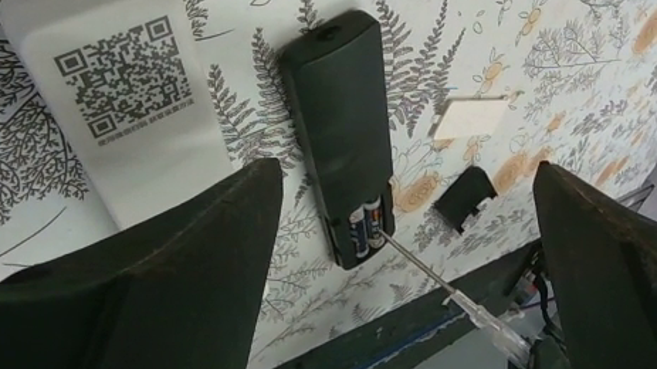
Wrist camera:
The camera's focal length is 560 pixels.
Q1. which direction does the battery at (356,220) need to be dragged to reach the white remote, right or left?
A1. left

Q2. With respect to the picture, does the white remote head down or up to reach the battery?
A2. down

Q3. compared to the battery, is the white remote closer to or farther from the camera?
A3. closer

